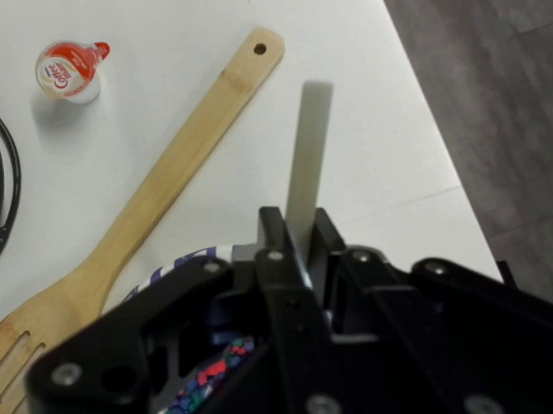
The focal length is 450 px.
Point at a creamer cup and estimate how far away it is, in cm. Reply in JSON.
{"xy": [69, 72], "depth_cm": 26.8}
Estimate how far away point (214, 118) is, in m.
0.280
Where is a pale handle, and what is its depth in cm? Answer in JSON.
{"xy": [312, 139], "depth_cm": 14.8}
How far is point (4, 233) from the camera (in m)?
0.276
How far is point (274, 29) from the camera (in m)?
0.294
